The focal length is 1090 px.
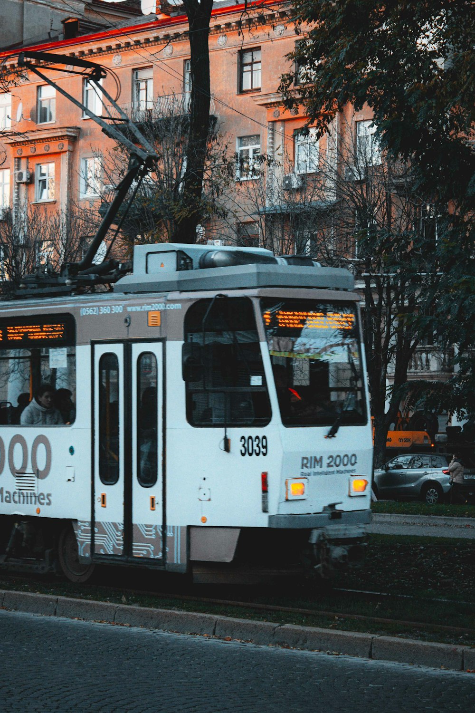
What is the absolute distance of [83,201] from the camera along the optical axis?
4197cm

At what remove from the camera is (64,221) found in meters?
35.5

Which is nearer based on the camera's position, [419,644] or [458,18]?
[419,644]

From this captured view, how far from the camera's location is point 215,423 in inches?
406

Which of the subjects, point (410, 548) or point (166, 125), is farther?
point (166, 125)

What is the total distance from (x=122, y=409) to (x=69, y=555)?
1.95 m

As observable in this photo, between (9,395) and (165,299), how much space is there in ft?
8.84

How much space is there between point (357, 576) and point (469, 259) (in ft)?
12.5

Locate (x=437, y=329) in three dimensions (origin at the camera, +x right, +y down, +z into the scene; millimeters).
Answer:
(2095, -281, 11461)

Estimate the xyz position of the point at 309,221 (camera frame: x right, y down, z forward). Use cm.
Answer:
(184, -344, 2780)

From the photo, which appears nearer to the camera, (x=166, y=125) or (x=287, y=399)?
(x=287, y=399)

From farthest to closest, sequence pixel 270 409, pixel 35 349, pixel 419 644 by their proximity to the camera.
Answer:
1. pixel 35 349
2. pixel 270 409
3. pixel 419 644

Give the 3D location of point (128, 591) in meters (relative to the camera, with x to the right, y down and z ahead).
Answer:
(-1.13, 2.43, 11.29)

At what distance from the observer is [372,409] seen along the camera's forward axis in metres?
28.4

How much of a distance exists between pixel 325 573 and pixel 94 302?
3698mm

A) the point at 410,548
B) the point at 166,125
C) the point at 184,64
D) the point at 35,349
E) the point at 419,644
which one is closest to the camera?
the point at 419,644

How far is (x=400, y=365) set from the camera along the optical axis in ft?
92.8

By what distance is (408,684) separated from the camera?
24.3 ft

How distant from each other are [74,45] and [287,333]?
128 feet

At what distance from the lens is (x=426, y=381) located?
495 inches

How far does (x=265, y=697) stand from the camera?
7.04 m

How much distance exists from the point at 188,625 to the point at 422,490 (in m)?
20.9

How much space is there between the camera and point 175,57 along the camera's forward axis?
42656 mm
